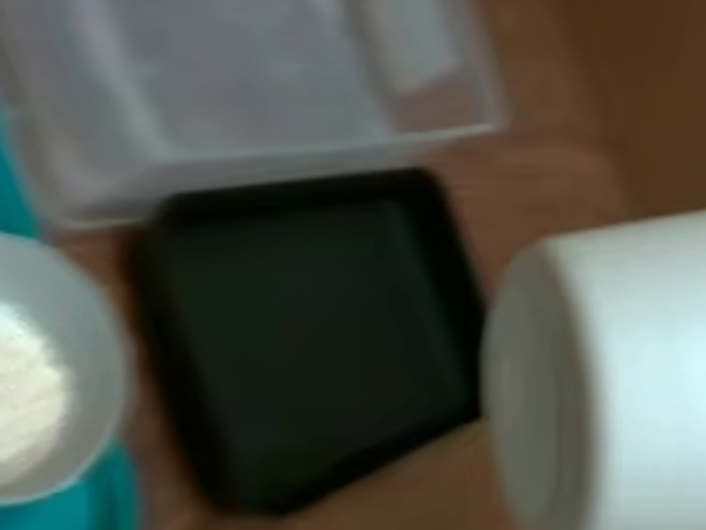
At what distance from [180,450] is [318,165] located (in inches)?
7.46

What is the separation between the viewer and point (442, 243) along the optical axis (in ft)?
2.342

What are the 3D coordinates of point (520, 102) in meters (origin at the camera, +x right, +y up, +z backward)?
(0.167, 0.161, -0.917)

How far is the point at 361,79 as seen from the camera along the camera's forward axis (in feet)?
2.414

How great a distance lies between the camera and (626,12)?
99.8 centimetres

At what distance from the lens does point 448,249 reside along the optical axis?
0.712m

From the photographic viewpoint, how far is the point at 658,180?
101.4cm

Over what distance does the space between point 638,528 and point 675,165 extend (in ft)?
2.990

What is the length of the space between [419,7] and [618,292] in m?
0.580

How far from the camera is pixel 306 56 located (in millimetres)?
700

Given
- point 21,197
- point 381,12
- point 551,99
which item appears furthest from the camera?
point 551,99

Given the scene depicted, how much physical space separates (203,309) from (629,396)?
0.439 meters

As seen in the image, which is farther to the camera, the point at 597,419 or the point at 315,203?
the point at 315,203

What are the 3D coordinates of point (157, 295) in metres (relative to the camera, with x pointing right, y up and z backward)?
(-0.103, -0.016, -0.522)

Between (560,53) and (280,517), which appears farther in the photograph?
(560,53)

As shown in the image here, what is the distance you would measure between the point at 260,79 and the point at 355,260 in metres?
0.142

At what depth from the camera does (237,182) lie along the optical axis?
0.563 m

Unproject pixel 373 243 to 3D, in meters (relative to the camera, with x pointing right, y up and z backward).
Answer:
(0.017, 0.016, -0.692)

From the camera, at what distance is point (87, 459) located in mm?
444

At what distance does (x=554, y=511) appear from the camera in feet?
0.533

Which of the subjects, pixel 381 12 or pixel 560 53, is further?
pixel 560 53

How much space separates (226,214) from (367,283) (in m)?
0.131

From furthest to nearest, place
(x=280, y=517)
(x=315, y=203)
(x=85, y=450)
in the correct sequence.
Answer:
(x=315, y=203) > (x=280, y=517) > (x=85, y=450)
